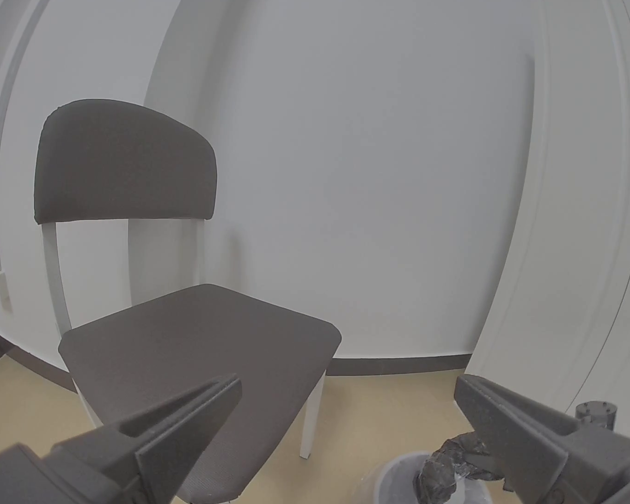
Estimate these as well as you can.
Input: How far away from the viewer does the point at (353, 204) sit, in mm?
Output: Looks like 772 millimetres.
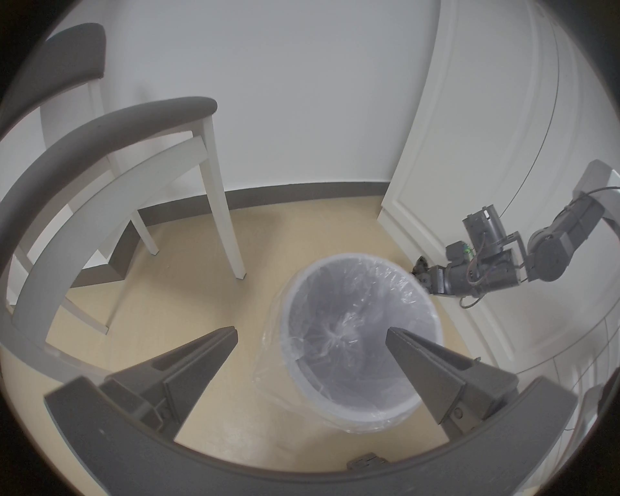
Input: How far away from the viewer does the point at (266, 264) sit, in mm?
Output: Looks like 525 millimetres.
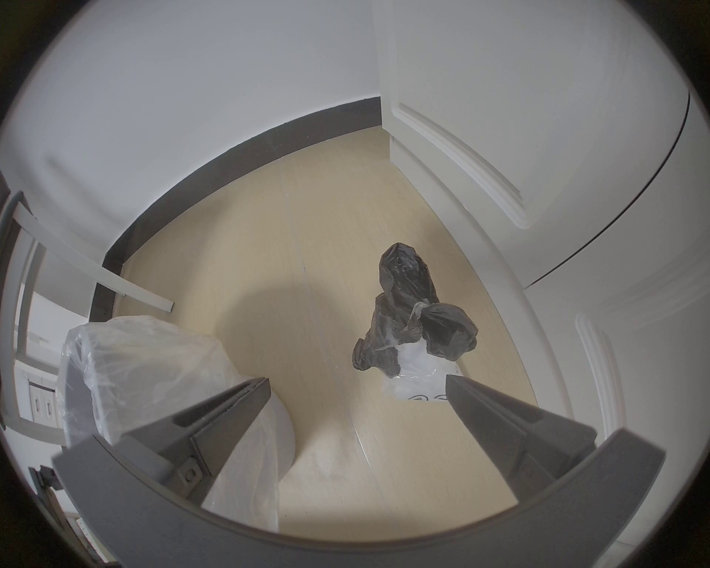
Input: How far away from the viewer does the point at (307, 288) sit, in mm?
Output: Looks like 312 millimetres.
